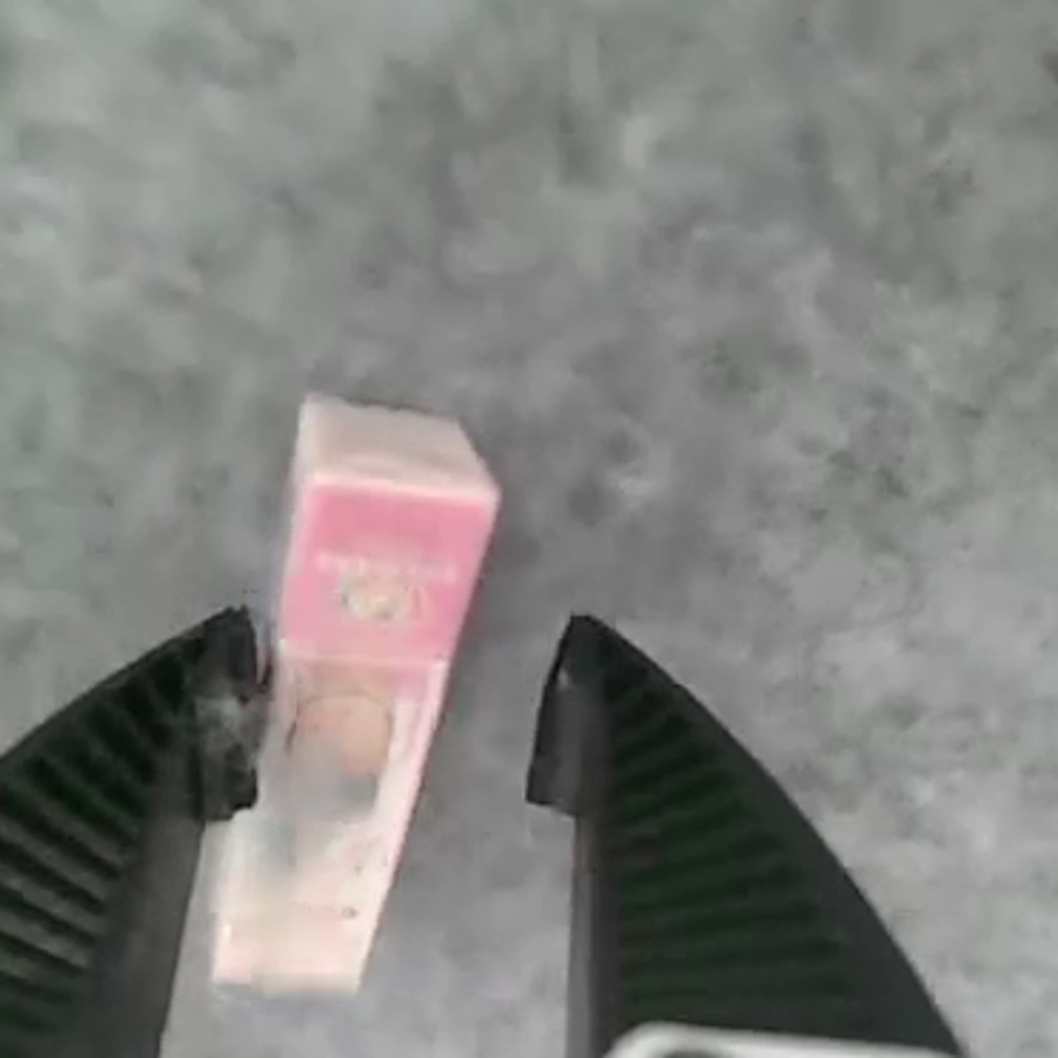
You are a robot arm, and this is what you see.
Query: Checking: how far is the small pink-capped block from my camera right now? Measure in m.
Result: About 0.102 m
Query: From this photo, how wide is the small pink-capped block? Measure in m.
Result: About 0.015 m
